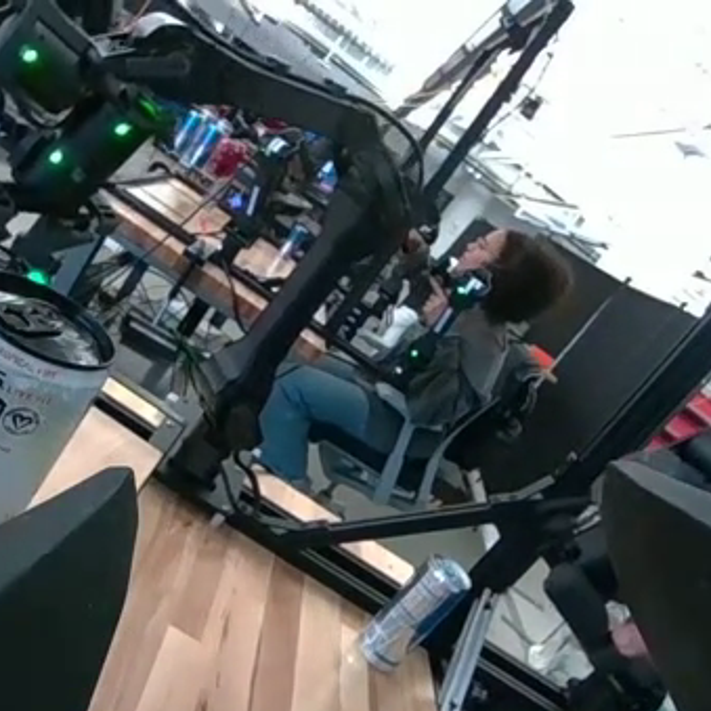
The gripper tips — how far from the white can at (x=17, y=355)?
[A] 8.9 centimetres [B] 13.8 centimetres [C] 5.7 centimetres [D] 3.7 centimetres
B
